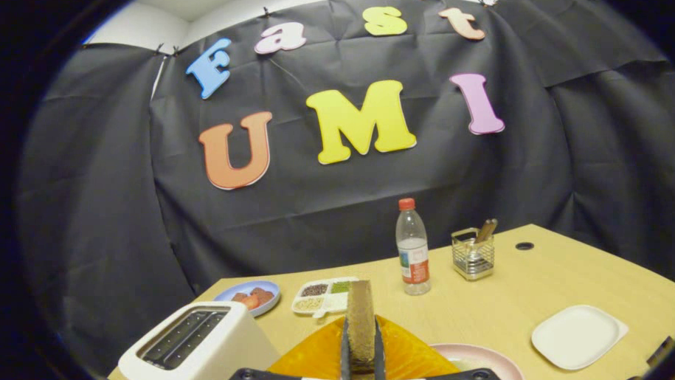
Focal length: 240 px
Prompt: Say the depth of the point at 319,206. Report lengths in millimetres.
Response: Estimated at 851 millimetres.

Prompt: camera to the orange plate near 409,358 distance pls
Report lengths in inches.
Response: It's about 2.9 inches away.

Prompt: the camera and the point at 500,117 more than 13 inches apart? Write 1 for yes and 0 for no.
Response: 1

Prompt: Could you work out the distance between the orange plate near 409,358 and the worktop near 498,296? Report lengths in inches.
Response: About 16.2 inches.

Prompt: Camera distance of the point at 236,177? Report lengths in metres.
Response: That's 0.859 metres.

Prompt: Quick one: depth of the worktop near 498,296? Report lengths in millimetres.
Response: Looks like 336 millimetres.

